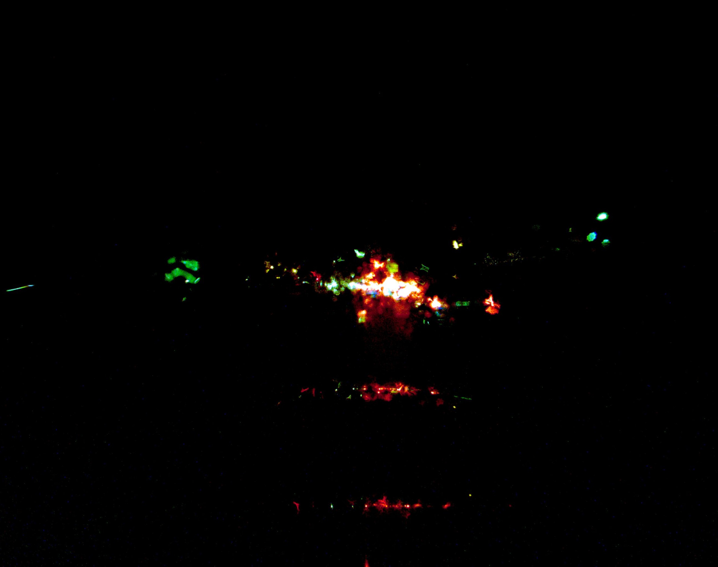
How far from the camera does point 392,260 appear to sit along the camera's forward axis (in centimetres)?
7320

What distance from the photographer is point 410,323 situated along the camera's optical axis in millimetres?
9913

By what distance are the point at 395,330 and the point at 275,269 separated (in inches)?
2671

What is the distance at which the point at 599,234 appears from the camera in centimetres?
1341

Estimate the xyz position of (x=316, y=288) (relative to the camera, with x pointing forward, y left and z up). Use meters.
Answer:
(42.97, 7.62, -1.12)

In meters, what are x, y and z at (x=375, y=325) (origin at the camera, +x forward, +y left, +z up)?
(9.41, -0.41, -1.50)

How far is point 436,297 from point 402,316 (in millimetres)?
5053

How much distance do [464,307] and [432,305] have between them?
2.57 feet

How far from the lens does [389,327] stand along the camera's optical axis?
29.3ft

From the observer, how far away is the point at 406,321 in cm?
1052

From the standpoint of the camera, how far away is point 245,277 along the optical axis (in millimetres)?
51828

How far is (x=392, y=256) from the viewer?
73.1 metres

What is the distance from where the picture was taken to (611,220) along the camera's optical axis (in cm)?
1290

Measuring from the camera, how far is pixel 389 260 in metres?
73.3

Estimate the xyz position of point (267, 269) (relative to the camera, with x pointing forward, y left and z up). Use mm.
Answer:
(66372, 23795, 3094)
